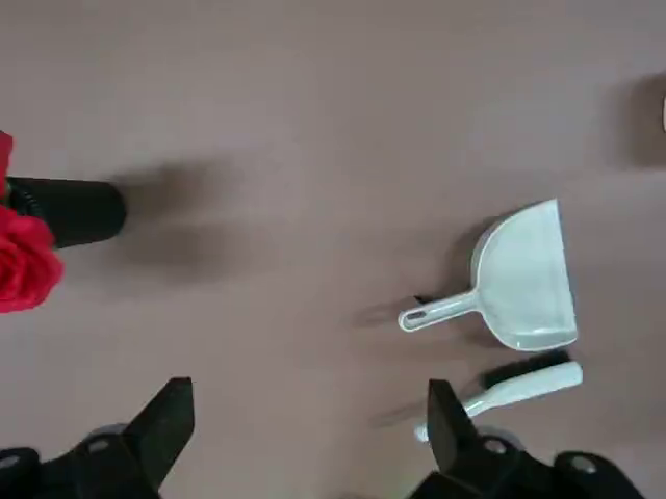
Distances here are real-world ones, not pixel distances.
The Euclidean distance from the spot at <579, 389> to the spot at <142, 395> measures 74.9 cm.
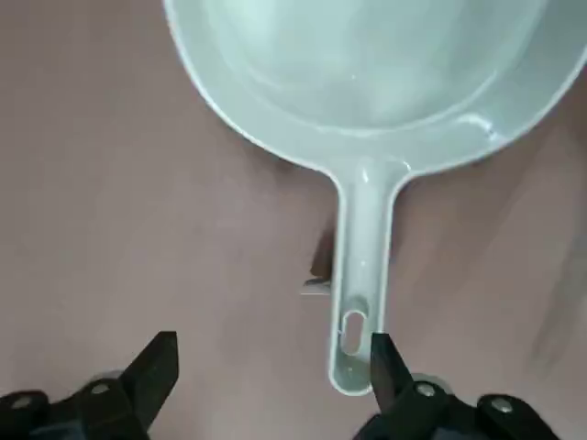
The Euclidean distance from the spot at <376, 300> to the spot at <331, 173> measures 7.9 cm.
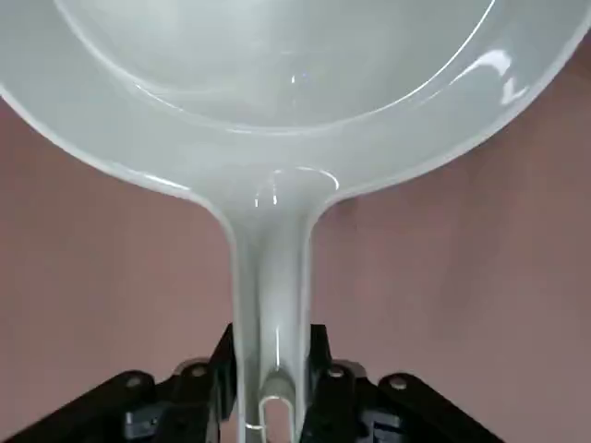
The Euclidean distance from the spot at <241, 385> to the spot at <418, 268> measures 18.7 cm.
